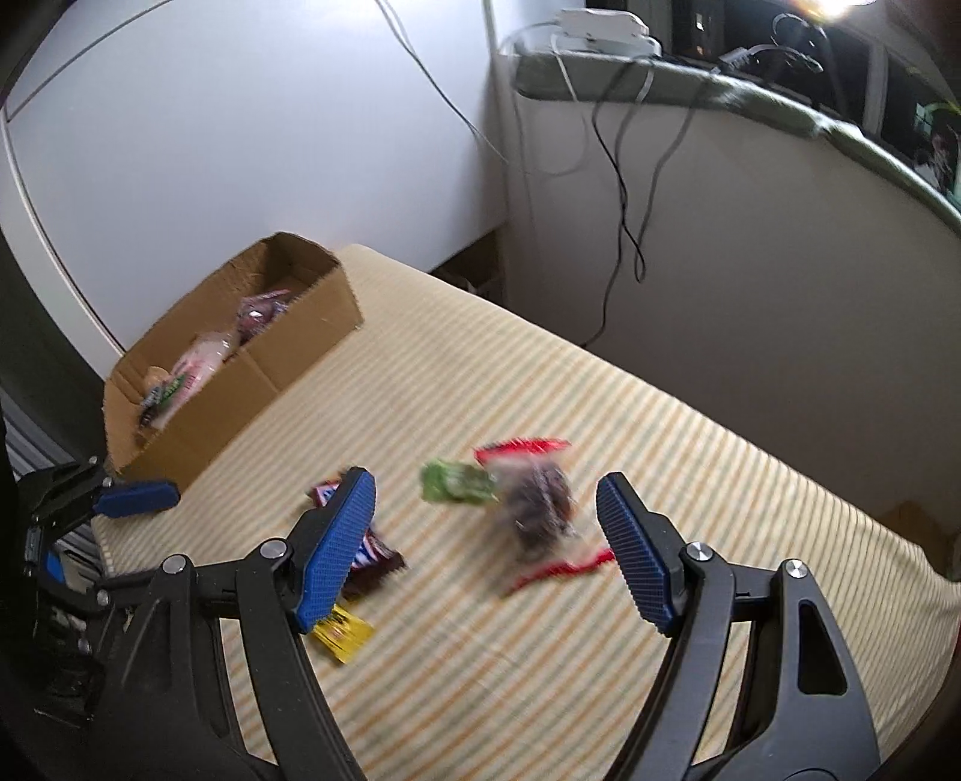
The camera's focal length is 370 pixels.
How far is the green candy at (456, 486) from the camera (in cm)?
21.7
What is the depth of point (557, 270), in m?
0.641
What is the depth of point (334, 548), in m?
0.078
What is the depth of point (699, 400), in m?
0.566
